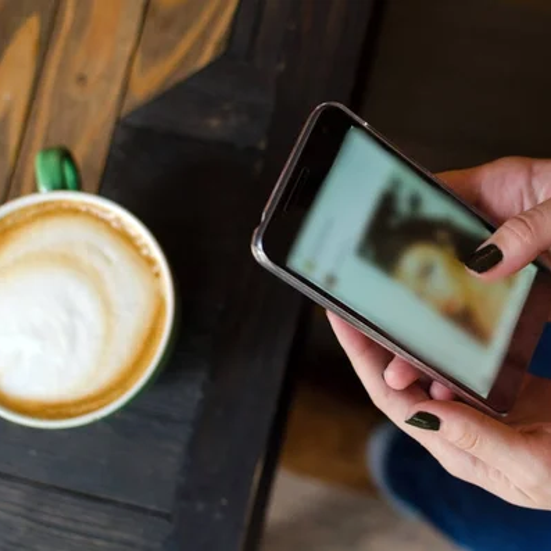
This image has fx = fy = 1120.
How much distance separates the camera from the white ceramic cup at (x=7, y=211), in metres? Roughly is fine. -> ~0.46 metres
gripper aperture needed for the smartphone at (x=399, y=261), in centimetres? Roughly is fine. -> ~7 centimetres
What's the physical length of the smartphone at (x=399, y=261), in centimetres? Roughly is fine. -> ~13 centimetres
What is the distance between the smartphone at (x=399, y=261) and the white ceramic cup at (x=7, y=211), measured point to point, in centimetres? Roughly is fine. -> ~16 centimetres
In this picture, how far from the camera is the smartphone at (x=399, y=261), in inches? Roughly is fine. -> ~19 inches
